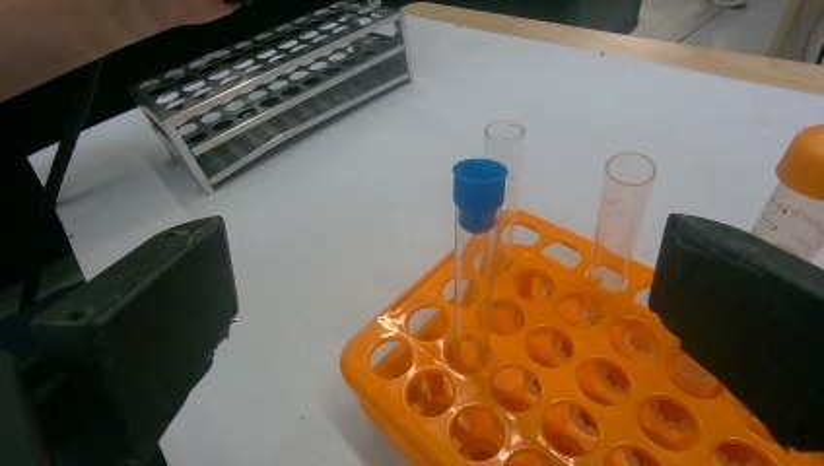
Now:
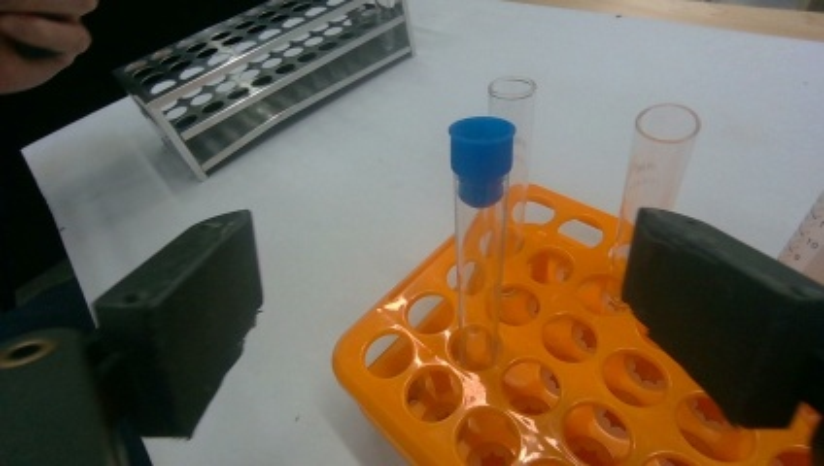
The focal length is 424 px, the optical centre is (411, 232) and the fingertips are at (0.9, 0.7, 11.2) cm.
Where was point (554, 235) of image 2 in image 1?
[539, 256]
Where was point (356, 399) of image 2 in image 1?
[361, 396]
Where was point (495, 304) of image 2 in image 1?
[485, 316]
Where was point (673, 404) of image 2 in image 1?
[635, 403]
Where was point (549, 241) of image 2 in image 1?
[533, 261]
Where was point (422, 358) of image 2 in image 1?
[420, 362]
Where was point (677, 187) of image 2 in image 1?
[640, 219]
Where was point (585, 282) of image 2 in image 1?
[565, 298]
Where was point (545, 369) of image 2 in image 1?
[528, 374]
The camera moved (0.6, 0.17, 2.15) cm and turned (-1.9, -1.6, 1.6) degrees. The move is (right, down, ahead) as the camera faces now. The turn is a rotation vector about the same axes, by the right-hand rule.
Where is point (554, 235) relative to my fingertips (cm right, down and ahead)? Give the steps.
Same point in image 1: (539, 256)
Lens distortion: small
With the camera's turn undone = (539, 256) rotated by (1.9, 1.6, -1.6) degrees = (552, 238)
Shift in y = 238 - 235 = 3 px, too small to triangulate
Depth by eye: about 17.4 cm
Right of the camera = (x - centre x) * depth / focal length = (554 - 411) * 17.4 / 424 = 5.9 cm
Down from the camera = (y - centre y) * depth / focal length = (235 - 232) * 17.4 / 424 = 0.1 cm
From the fingertips = (right, down, depth) - fingertips = (5.9, 0.1, 17.4) - (0.9, 0.7, 11.2) = (5.0, -0.6, 6.2) cm
Would closing now pinch that exact spot? no
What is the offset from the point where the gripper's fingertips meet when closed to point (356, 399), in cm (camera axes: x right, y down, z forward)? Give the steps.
Same point in image 1: (361, 396)
Lens distortion: small
With the camera's turn undone = (361, 396) rotated by (1.9, 1.6, -1.6) degrees = (378, 381)
Shift in x = 378 - 356 = 22 px
Pixels from centre = 378 - 411 = -33 px
Depth = (focal length * move right - pixels from centre * move ahead) / shift = (424 * 0.6 - (-33) * 2.15) / 22 = (254.4 - (-70.95)) / 22 = 325.35 / 22 = 14.8 cm
Right of the camera = (x - centre x) * depth / focal length = (356 - 411) * 14.8 / 424 = -1.9 cm
Down from the camera = (y - centre y) * depth / focal length = (399 - 232) * 14.8 / 424 = 5.8 cm
From the fingertips = (right, down, depth) - fingertips = (-1.9, 5.8, 14.8) - (0.9, 0.7, 11.2) = (-2.8, 5.1, 3.6) cm
Would closing now pinch that exact spot? no
